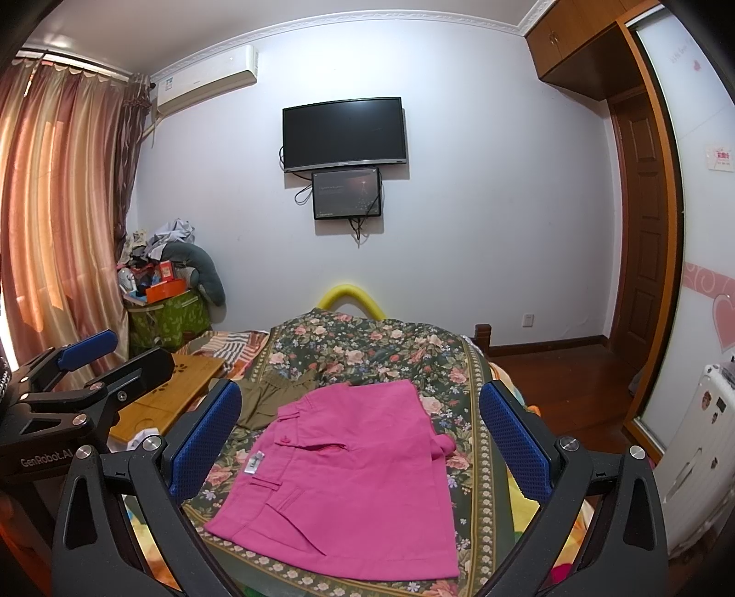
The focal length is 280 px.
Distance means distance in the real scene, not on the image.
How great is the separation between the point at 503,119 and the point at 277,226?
165.0cm

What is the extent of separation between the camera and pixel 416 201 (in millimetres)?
1592

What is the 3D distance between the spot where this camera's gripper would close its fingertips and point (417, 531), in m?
0.31

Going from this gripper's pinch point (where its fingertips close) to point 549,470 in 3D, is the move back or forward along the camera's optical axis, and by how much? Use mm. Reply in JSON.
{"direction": "back", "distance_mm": 70}

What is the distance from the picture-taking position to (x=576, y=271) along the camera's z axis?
1621 millimetres

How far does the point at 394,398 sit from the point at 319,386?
9.36 inches

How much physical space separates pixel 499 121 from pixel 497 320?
52.95 inches

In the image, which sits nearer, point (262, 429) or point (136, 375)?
point (136, 375)

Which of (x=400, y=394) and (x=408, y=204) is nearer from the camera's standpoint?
(x=400, y=394)

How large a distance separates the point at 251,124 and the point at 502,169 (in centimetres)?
165.2

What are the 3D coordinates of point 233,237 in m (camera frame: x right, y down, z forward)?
(-0.842, -0.448, 1.730)

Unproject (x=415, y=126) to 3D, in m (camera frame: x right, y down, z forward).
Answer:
(0.338, -1.075, 1.457)

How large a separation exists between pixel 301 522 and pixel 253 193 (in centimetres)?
179.5

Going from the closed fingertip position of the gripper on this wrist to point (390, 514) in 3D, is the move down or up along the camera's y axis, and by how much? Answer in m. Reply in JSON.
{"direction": "down", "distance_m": 0.251}

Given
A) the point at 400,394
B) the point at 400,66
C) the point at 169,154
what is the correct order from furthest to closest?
1. the point at 169,154
2. the point at 400,66
3. the point at 400,394

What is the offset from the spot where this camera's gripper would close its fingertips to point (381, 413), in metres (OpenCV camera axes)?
(0.044, 0.186, 0.418)

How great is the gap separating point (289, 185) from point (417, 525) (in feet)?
5.77

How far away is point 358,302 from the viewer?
1.77m

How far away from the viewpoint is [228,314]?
1886mm

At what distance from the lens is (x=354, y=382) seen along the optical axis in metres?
0.64

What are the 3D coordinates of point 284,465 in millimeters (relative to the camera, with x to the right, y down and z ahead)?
(-119, 257, 389)

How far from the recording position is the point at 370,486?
1.203 feet

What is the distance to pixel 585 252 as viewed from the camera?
1.57 m

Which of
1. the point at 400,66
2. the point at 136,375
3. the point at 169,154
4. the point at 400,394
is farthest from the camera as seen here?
the point at 169,154

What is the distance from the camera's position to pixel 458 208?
158.3 centimetres

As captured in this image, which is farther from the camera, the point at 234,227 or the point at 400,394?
the point at 234,227

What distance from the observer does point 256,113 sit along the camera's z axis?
4.864 feet
